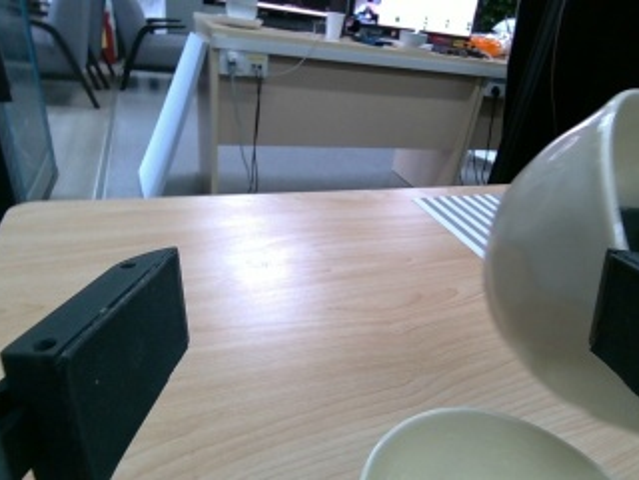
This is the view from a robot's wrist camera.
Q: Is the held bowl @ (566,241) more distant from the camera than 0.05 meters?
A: Yep.
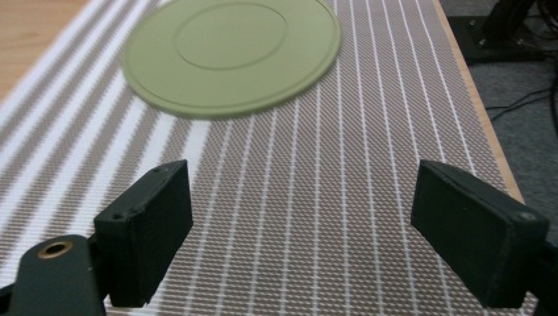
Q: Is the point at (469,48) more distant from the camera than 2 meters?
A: Nope.
